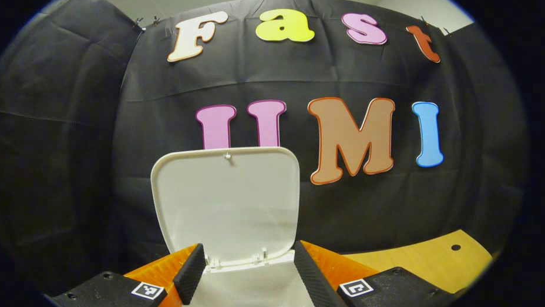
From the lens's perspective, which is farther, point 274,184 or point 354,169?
point 354,169

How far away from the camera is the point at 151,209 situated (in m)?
0.589

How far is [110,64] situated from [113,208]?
0.697m

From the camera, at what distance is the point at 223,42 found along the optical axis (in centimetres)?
60.6

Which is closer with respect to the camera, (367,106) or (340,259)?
(340,259)

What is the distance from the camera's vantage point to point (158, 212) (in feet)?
0.599

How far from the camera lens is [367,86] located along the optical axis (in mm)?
553

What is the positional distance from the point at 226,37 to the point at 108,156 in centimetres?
72.9

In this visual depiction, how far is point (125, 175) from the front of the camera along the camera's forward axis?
57.6cm

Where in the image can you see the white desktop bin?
[249, 301]

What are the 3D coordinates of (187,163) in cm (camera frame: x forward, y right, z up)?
(19.1, -9.5, -1.3)

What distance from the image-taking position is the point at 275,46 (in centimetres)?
59.0

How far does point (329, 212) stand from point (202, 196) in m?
0.519

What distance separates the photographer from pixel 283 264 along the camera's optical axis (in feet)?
0.796

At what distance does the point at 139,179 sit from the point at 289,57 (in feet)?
2.548

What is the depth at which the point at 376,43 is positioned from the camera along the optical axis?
0.533 meters

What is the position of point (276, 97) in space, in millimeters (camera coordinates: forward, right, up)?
(589, 16, 210)

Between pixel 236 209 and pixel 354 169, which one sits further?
pixel 354 169
